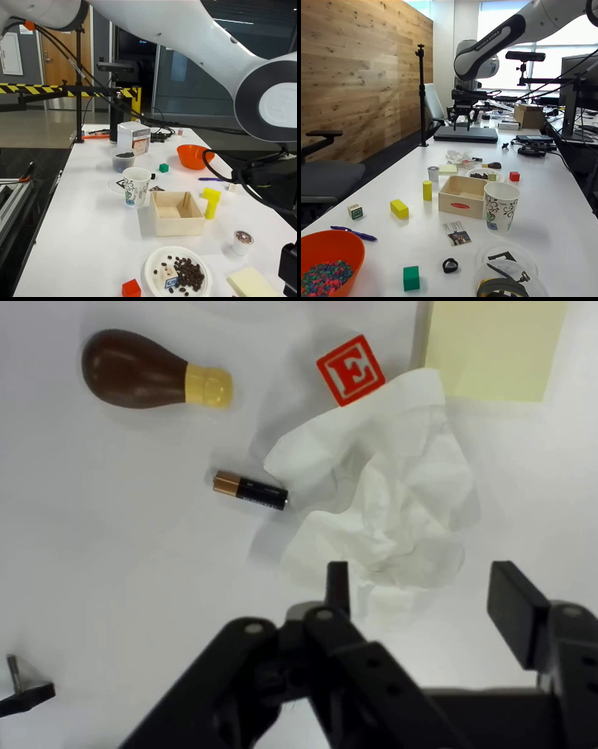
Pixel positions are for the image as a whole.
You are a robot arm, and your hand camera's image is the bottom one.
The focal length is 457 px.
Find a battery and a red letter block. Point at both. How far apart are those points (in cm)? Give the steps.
Battery: at (251, 489), depth ≈ 29.2 cm
Red letter block: at (351, 371), depth ≈ 24.7 cm
Difference in the image plane ≈ 8.7 cm
Depth difference = 29.2 − 24.7 = 4.5 cm
Total distance = √(difference in the image plane² + depth difference²) = √(8.7² + 4.5²) = 9.8 cm
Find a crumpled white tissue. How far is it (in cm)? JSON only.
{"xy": [398, 505], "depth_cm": 30.7}
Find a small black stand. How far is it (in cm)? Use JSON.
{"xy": [20, 700], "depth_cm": 34.3}
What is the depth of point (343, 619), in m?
0.123
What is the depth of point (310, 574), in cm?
33.2
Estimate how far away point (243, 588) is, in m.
0.340
